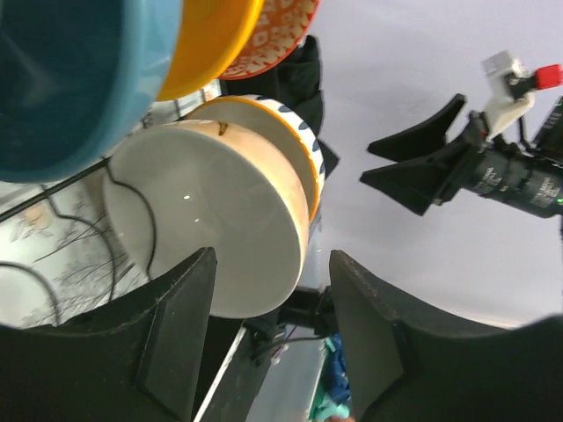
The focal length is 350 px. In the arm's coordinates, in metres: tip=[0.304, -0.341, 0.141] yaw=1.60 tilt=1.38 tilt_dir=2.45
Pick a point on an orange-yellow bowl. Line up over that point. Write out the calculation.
Orange-yellow bowl: pixel (217, 26)
Going straight down, the gripper lands at: (65, 243)
Gap right in the image ≈ -0.019 m, after correcting for the viewing angle (in raw pixels, the point is right of the landing spot)
Gap up in the image ≈ 0.090 m
Image right, in the arm's axes = (cos(yaw), sin(yaw)) = (cos(1.60), sin(1.60)) = (-0.029, 1.000)
Image up, in the arm's axes = (-sin(yaw), cos(yaw)) = (-1.000, -0.029)
Move = gap right · image right + gap up · image up = -0.019 · (-0.029, 1.000) + 0.090 · (-1.000, -0.029) = (-0.089, -0.022) m
New position = tip + move = (0.304, -0.341) + (-0.089, -0.022) = (0.215, -0.363) m
Length of the move = √((-0.089)² + (-0.022)²) = 0.092 m
Lined up before the move (within 0.02 m)? 0.092 ≥ 0.02, so no
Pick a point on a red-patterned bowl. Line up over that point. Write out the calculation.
Red-patterned bowl: pixel (284, 21)
Going straight down, the gripper lands at: (65, 243)
Gap right in the image ≈ 0.050 m
Gap up in the image ≈ 0.124 m
Image right, in the arm's axes = (cos(yaw), sin(yaw)) = (cos(1.60), sin(1.60)) = (-0.029, 1.000)
Image up, in the arm's axes = (-sin(yaw), cos(yaw)) = (-1.000, -0.029)
Move = gap right · image right + gap up · image up = 0.050 · (-0.029, 1.000) + 0.124 · (-1.000, -0.029) = (-0.125, 0.046) m
New position = tip + move = (0.304, -0.341) + (-0.125, 0.046) = (0.179, -0.295) m
Length of the move = √((-0.125)² + 0.046²) = 0.133 m
Lined up before the move (within 0.02 m)? 0.133 ≥ 0.02, so no
